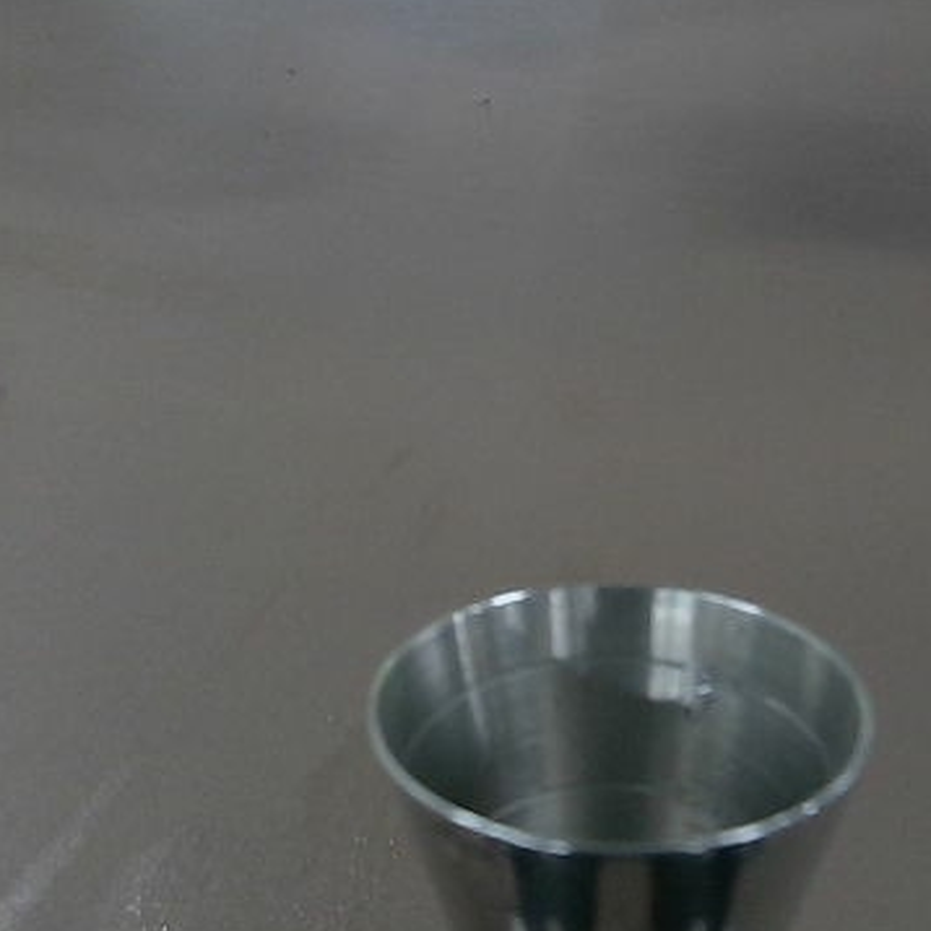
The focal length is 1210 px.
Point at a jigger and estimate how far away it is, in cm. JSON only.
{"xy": [622, 760], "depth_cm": 14.6}
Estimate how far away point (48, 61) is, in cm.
57.1
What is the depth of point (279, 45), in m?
0.582
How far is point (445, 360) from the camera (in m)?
0.417
